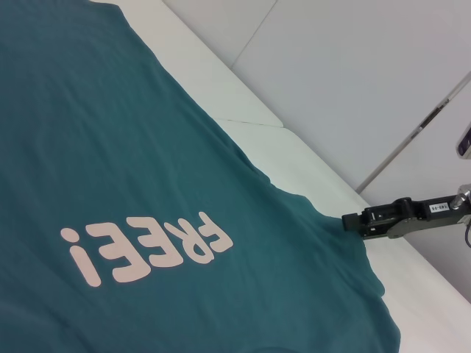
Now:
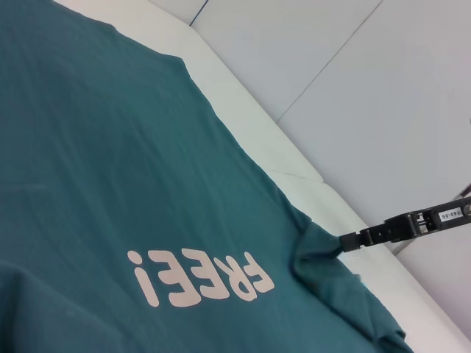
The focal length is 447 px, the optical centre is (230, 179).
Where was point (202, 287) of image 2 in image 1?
[151, 256]
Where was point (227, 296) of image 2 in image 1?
[181, 261]
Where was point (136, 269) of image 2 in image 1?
[72, 248]
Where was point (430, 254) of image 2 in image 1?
[393, 189]
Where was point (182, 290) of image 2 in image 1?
[129, 264]
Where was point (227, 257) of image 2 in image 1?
[180, 220]
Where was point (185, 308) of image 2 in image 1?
[132, 282]
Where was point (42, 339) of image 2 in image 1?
out of view
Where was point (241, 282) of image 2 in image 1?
[195, 245]
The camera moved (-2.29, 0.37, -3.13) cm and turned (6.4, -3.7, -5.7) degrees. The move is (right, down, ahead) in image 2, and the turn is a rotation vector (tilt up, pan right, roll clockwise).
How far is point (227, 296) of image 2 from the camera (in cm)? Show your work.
Match in image 1: (181, 261)
Lens distortion: small
Corrected for the turn = (181, 261) rotated by (-6.4, 3.7, 5.7) degrees = (199, 309)
Disparity in x = 199 - 227 = -28 px
Pixels from centre = 199 - 230 = -31 px
Depth = (focal length · move right - pixels from centre · move ahead) / disparity = (447 · (-2.29) - (-31) · (-3.13)) / (-28) = (-1023.63 - 97.03) / (-28) = -1120.66 / (-28) = 40.0 cm
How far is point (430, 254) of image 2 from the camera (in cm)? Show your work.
Match in image 1: (393, 189)
Lens distortion: small
Corrected for the turn = (393, 189) rotated by (-6.4, 3.7, 5.7) degrees = (424, 258)
Disparity in x = 424 - 430 = -6 px, too small to triangulate
Depth ≈ 82.8 cm
